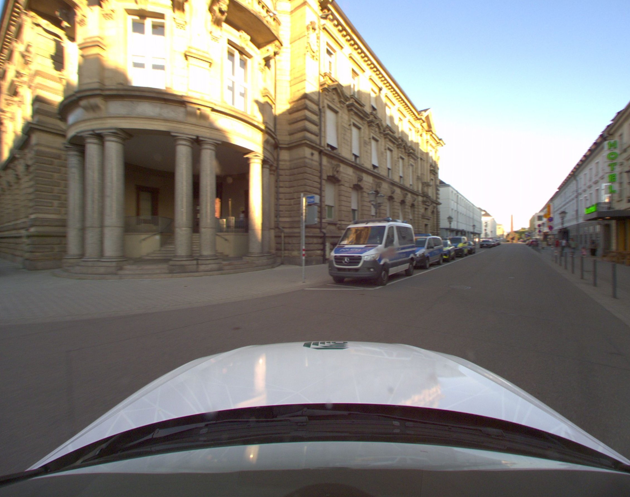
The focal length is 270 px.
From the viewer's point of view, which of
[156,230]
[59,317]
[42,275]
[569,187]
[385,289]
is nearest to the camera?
[59,317]

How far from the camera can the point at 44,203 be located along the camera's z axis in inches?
573

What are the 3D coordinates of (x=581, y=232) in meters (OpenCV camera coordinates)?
(37.26, -2.19, 36.76)

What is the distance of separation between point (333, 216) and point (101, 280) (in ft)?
45.2

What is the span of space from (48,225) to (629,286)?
1020 inches

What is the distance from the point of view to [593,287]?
9.03 m

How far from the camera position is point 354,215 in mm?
22411

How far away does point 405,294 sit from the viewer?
7.63 metres

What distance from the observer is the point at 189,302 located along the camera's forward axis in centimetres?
727

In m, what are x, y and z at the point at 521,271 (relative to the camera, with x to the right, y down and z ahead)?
(10.32, 1.12, 13.30)

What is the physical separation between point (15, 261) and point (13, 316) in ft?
59.7

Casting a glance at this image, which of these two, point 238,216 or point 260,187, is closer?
point 260,187

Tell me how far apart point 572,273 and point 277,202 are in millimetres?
15768

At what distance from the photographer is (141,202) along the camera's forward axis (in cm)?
1876

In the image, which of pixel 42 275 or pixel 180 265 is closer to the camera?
pixel 180 265

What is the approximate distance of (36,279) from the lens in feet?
37.2

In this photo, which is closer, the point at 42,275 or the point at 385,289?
the point at 385,289

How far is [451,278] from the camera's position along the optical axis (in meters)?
10.7

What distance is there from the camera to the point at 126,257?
11698mm

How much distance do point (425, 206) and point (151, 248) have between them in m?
31.4

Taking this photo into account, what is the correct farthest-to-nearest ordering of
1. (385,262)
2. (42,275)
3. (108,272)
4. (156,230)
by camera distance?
1. (156,230)
2. (42,275)
3. (108,272)
4. (385,262)

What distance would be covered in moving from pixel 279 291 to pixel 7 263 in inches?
867

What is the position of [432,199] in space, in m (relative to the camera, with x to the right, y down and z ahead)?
(17.31, -7.05, 39.06)
